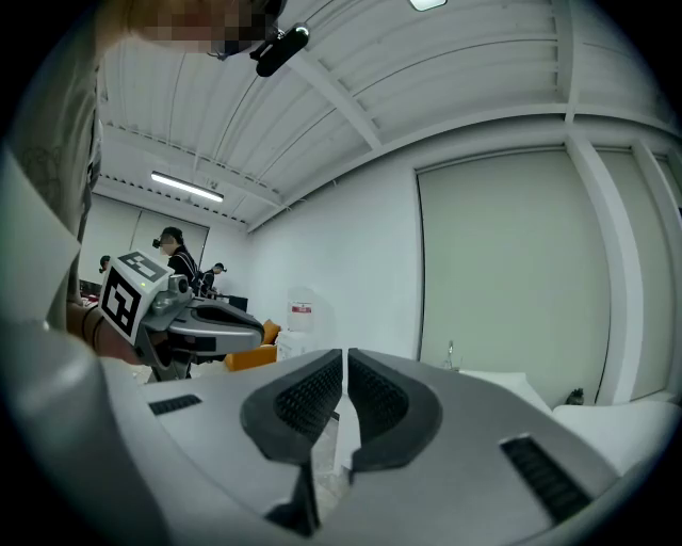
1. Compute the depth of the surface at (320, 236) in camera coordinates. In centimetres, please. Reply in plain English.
The camera is 189 cm from the surface at (320, 236).
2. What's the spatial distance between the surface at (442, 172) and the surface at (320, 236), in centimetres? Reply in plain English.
It's about 146 cm.
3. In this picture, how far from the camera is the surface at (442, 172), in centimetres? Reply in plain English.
Estimated at 122 cm.
